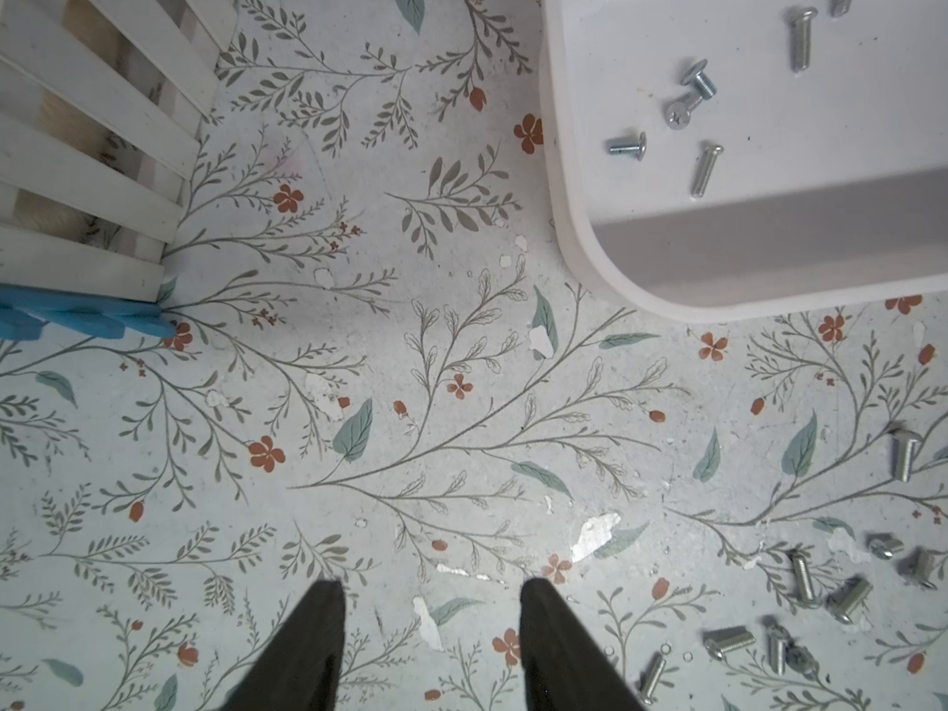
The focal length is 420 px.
Projected onto the approach axis, the distance from the fingertips to the screw at pixel column 800, row 25 comes to 17.4cm.
Lining my fingers up with the screw at pixel column 800, row 25 takes a sideways move of 16.4cm right.
In the wrist camera image, pointing straight at the screw at pixel column 800, row 25 requires the gripper to move up.
